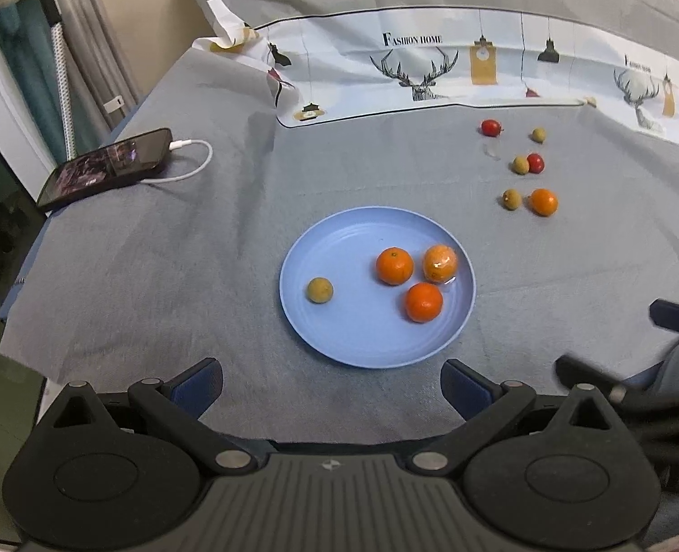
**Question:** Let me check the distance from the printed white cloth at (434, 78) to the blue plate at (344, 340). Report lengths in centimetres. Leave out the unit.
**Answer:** 59.6

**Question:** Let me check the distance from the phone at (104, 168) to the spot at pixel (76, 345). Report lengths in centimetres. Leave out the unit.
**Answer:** 18.2

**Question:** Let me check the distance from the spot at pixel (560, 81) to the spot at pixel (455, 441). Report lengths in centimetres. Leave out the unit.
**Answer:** 84.9

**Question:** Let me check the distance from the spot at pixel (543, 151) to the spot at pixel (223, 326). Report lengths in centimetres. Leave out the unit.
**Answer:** 55.3

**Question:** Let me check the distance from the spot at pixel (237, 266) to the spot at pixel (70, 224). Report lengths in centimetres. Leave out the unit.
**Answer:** 18.0

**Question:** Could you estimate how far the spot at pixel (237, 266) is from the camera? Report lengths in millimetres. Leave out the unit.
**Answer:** 343

